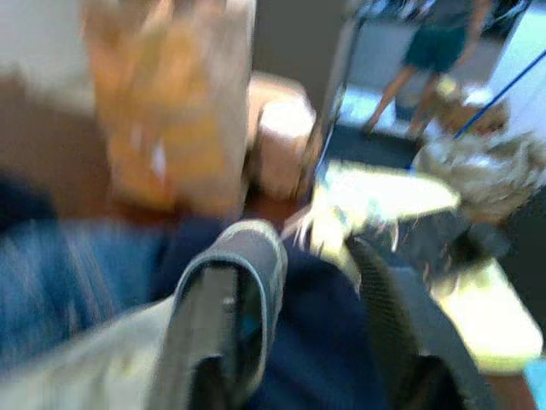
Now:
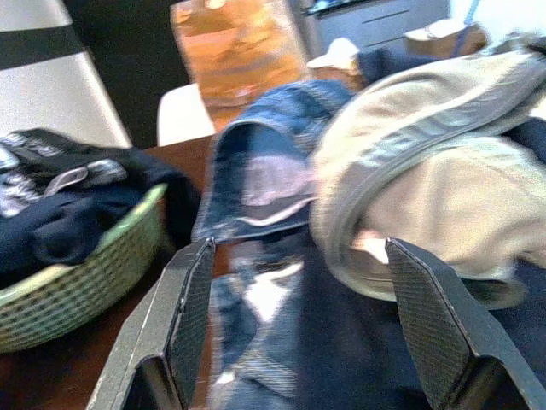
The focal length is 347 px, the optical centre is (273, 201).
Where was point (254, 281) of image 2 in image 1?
out of view
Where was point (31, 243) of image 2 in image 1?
out of view
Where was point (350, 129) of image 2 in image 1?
out of view
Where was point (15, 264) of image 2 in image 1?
out of view
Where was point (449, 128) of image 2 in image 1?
out of view
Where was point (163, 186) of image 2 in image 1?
out of view
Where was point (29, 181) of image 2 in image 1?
out of view
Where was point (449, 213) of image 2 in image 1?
out of view
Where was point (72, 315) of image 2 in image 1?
out of view
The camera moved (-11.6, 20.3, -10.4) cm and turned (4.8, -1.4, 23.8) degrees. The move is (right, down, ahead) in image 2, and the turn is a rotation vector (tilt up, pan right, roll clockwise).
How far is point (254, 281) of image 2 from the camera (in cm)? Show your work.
Match in image 1: out of view, so can't triangulate
Depth: about 26.0 cm
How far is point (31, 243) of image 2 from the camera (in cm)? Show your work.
Match in image 1: out of view, so can't triangulate
Depth: about 24.9 cm
